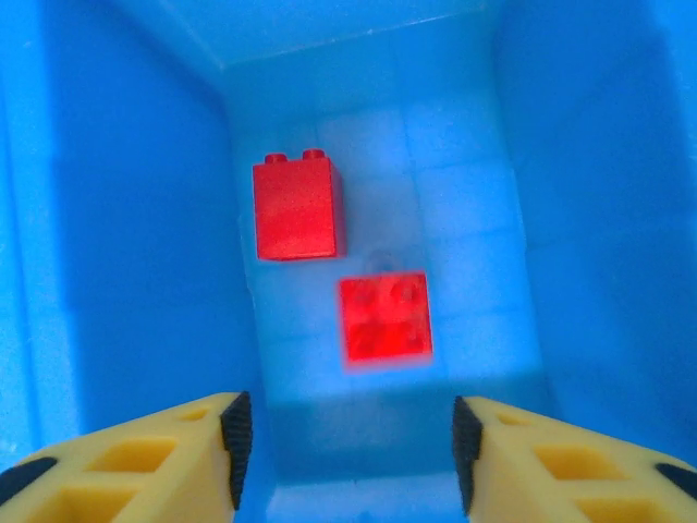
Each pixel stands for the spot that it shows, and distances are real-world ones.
d(the spot at <47, 286>, the spot at <85, 418>): 31 mm
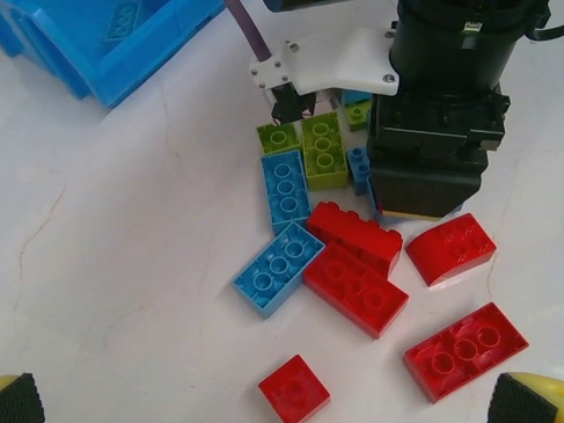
d(the spot at <220, 16>, the spot at <83, 364>): 380 mm
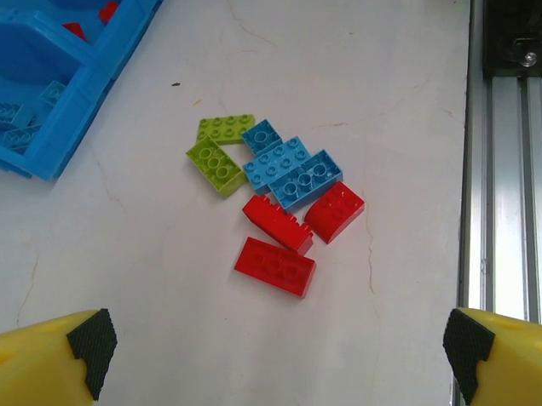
d(the spot at <130, 353>, the spot at <89, 26>): 487 mm
